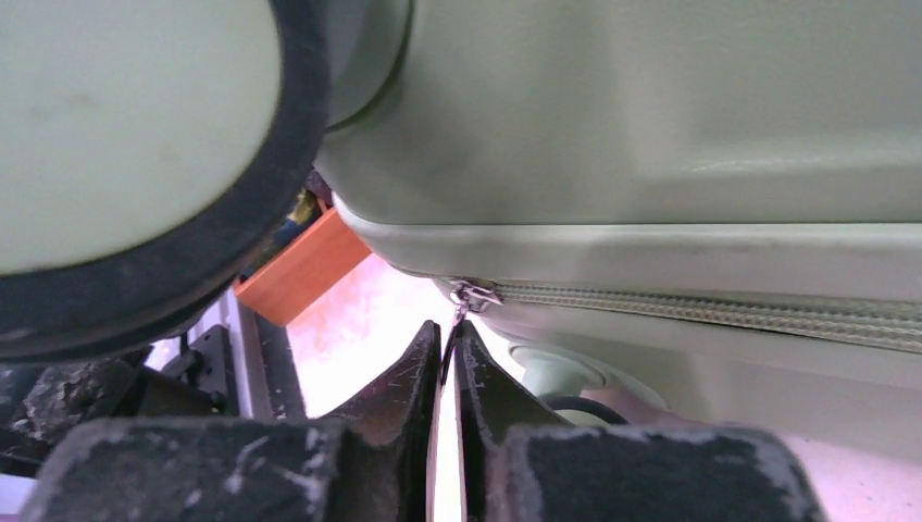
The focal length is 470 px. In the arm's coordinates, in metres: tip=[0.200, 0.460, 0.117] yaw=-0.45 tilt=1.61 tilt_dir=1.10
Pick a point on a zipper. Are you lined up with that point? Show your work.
Zipper: at (859, 321)
Where the gripper would land if lowered vertically: (448, 329)
Gap right in the picture ≈ 0.089 m
Gap up in the picture ≈ -0.040 m
Picture right, in the arm's axes = (cos(yaw), sin(yaw)) = (cos(-0.45), sin(-0.45)) = (0.900, -0.435)
Picture up, in the arm's axes = (-sin(yaw), cos(yaw)) = (0.435, 0.900)
Move = gap right × picture right + gap up × picture up = 0.089 × (0.900, -0.435) + (-0.040) × (0.435, 0.900) = (0.063, -0.075) m
Goal = tip + move = (0.200, 0.460) + (0.063, -0.075) = (0.263, 0.385) m
Distance to move = √(0.063² + (-0.075)²) = 0.098 m
Lined up (within 0.02 m)? 0.098 ≥ 0.02, so no
